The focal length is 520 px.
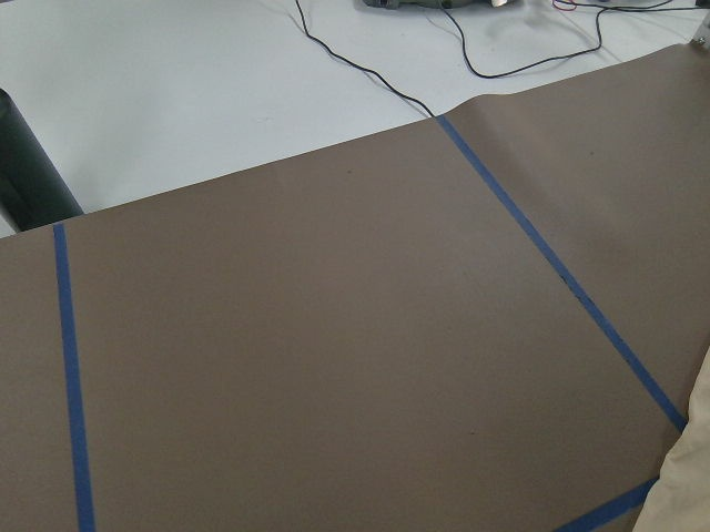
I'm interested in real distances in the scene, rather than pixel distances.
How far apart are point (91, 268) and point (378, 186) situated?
27.4 cm

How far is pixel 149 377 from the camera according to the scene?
1.295ft

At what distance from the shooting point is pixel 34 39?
0.838 meters

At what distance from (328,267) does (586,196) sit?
262 millimetres

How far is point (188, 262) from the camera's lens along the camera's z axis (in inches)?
18.01

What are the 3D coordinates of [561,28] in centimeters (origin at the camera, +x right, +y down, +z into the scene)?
(34.8, -40.7, 86.9)

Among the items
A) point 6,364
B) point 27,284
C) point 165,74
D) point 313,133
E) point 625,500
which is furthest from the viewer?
point 165,74

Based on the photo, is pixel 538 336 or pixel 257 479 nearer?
pixel 257 479

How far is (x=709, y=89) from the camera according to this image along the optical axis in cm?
60.0

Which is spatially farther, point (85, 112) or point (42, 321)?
point (85, 112)

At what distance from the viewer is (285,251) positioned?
465 millimetres

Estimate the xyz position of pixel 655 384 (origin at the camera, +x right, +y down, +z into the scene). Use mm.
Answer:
(228, 88, 392)

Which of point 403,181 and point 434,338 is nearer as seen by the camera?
point 434,338

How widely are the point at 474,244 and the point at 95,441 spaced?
1.124 feet

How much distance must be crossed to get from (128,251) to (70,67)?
1.655 feet

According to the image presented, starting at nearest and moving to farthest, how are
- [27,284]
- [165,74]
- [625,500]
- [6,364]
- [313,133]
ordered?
[625,500], [6,364], [27,284], [313,133], [165,74]

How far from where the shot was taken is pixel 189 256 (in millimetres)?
461

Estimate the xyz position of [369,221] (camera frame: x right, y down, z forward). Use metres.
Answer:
(0.014, -0.045, 0.485)

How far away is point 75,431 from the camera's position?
37.0 centimetres

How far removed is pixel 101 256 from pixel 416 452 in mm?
319

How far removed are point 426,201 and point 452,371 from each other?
0.177m

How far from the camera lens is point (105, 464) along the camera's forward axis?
1.172 ft

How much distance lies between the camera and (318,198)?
1.646ft
